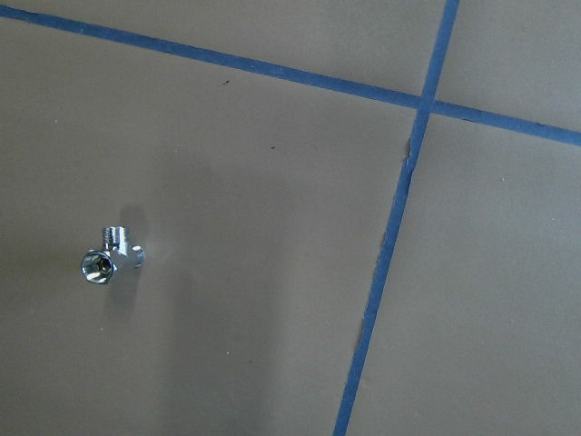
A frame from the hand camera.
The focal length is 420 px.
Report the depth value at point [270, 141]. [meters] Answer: roughly 0.342 m
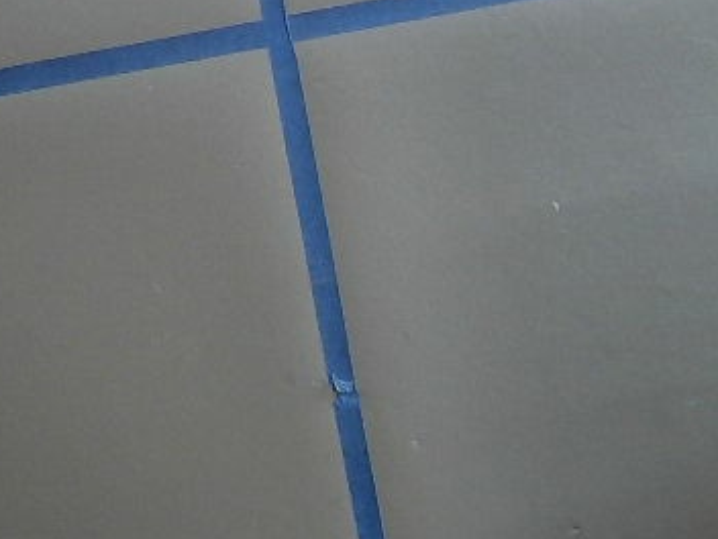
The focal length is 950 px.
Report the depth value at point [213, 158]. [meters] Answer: roughly 0.351 m
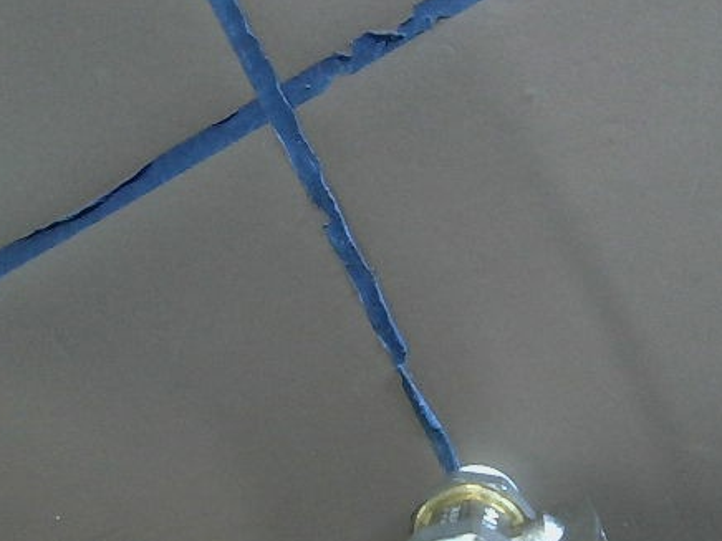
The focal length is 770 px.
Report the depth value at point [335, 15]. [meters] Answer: roughly 0.275 m
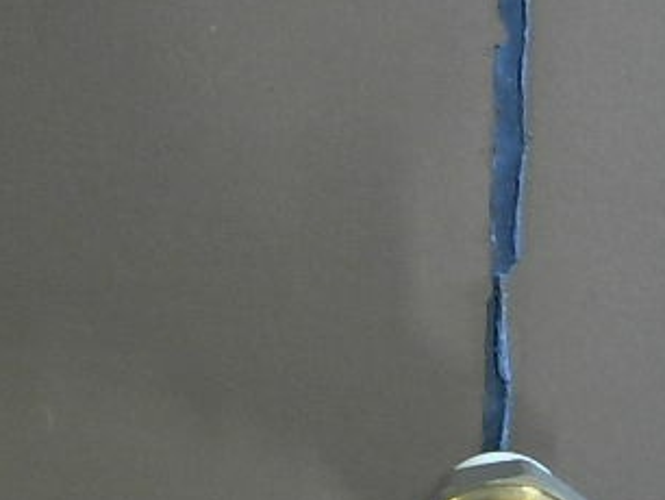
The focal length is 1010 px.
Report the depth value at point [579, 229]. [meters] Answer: roughly 0.250 m
